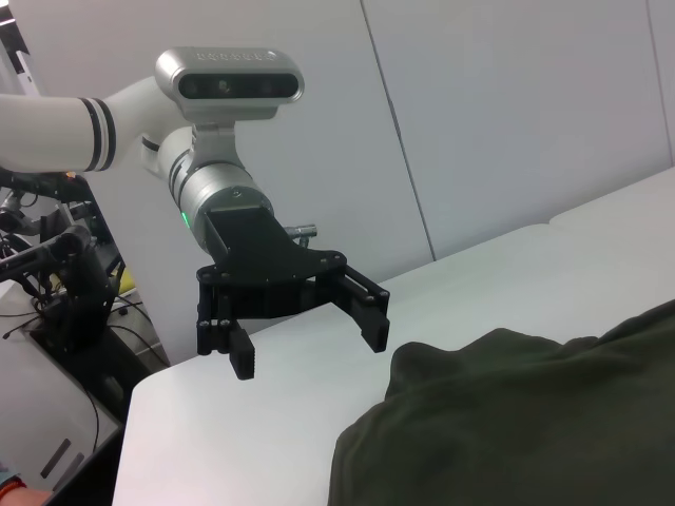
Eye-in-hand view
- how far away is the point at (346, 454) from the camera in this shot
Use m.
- About 0.51 m
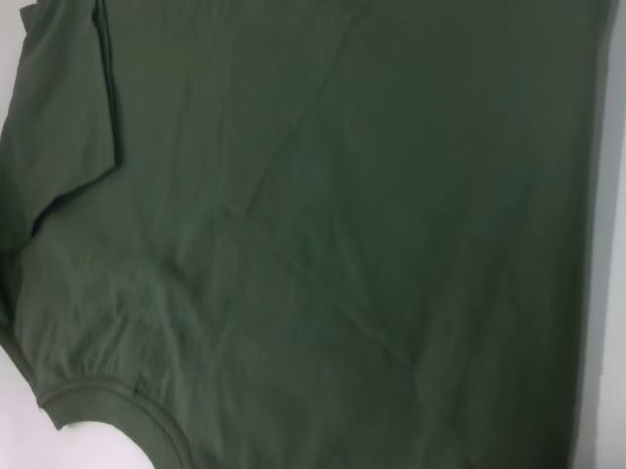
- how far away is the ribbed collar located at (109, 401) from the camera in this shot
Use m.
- About 0.35 m
